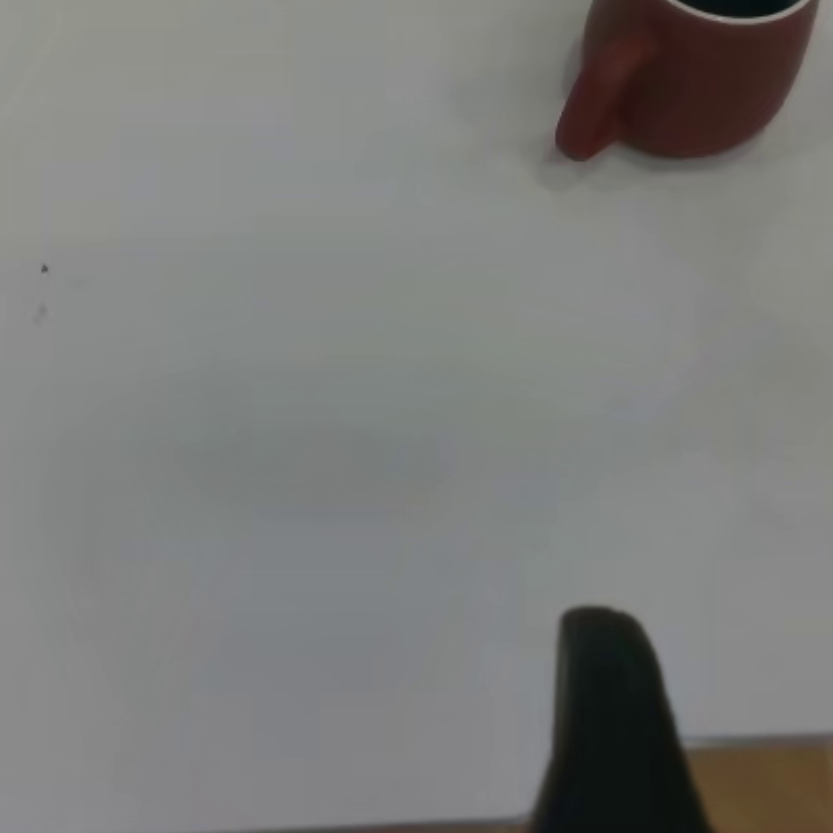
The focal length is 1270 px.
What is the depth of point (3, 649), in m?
0.47
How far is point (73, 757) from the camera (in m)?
0.45
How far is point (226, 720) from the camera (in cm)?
46.0
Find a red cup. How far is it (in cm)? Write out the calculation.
Position in the image: (678, 81)
Edges: (593, 5), (798, 64)
Size in the image = √((798 − 593)² + (64 − 5)²) = 213 px
Physical size ≈ 8.6 cm
Depth = focal length × physical size / size in the image = 1270 × 8.6 / 213 = 51.3 cm
